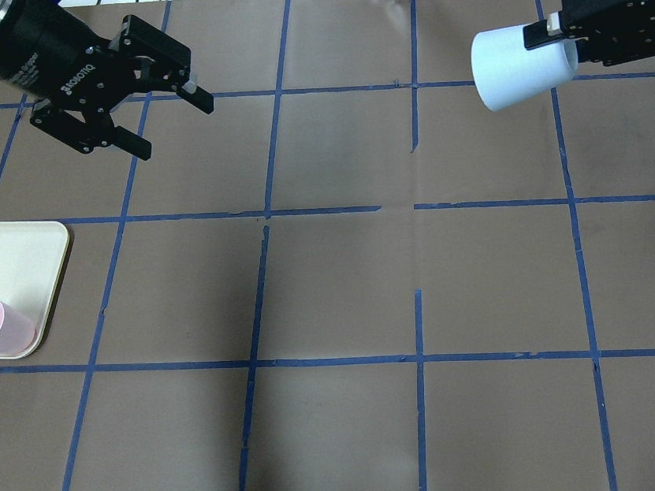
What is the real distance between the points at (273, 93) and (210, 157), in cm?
15.9
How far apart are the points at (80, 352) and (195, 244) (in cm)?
22.3
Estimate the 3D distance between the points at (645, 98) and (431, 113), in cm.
36.8
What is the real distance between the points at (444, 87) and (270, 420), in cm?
60.8
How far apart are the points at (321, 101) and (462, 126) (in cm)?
25.4
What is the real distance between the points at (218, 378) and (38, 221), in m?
0.421
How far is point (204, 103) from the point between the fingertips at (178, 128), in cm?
5.1
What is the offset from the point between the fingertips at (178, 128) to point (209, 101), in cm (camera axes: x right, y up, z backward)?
4.1, 2.1, 3.0
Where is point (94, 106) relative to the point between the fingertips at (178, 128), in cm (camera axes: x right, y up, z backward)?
-5.2, 1.2, 5.4
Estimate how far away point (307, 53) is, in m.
1.030
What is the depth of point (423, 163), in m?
0.915
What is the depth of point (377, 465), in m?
0.727
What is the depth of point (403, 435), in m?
0.741
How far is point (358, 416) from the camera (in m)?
0.756
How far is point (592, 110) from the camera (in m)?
0.939
